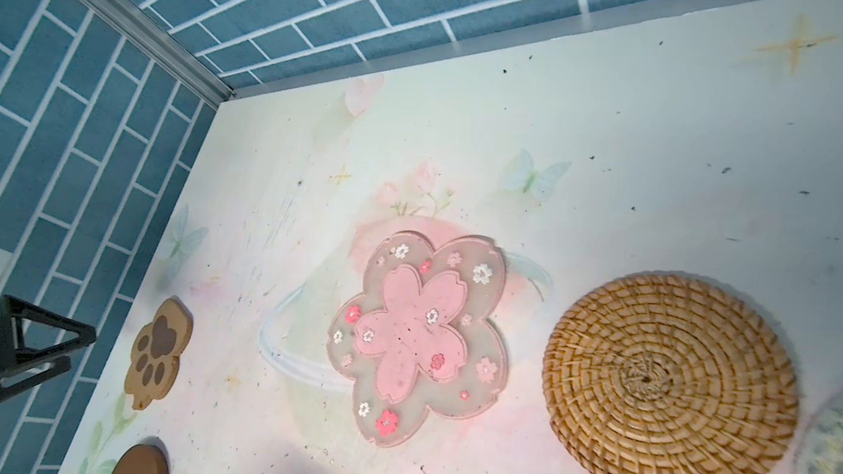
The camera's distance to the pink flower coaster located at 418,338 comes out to 30.0 cm.
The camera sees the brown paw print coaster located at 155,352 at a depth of 49.7 cm.
